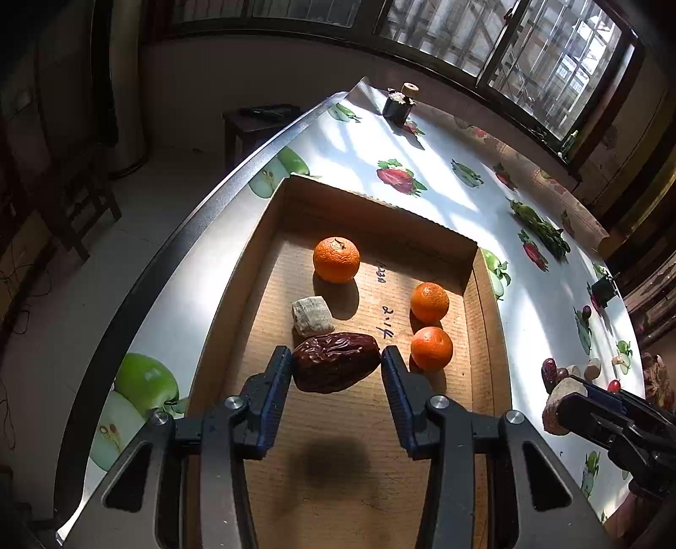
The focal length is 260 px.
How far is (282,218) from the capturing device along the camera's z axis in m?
0.221

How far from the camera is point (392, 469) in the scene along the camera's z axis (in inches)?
5.47

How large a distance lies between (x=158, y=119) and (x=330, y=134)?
64.56 inches

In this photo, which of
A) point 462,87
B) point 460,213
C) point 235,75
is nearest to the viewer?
point 460,213

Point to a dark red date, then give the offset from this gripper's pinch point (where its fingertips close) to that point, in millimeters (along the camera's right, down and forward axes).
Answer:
[336,362], offset (0, -1, -23)

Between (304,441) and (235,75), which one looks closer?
(304,441)

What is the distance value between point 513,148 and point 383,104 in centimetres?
93.4

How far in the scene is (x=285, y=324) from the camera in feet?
0.581

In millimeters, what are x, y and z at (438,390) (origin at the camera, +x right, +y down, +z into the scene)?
(79, 82, 178)

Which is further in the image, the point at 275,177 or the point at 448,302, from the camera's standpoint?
the point at 275,177

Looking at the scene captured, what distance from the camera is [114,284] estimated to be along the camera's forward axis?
82.3cm

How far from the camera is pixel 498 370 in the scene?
17.2cm

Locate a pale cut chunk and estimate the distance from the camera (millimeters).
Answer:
(312,315), 162 millimeters

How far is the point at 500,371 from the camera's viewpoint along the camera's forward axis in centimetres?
17.0

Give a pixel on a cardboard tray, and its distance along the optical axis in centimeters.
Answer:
(482, 304), 21.4 centimeters

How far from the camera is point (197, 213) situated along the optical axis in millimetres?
207

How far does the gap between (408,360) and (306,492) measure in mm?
120

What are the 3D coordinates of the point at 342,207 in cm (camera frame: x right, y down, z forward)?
(0.5, -6.9, 22.5)

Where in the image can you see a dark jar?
(398, 107)

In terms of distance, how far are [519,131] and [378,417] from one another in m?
1.376

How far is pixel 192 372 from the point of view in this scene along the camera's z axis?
140mm
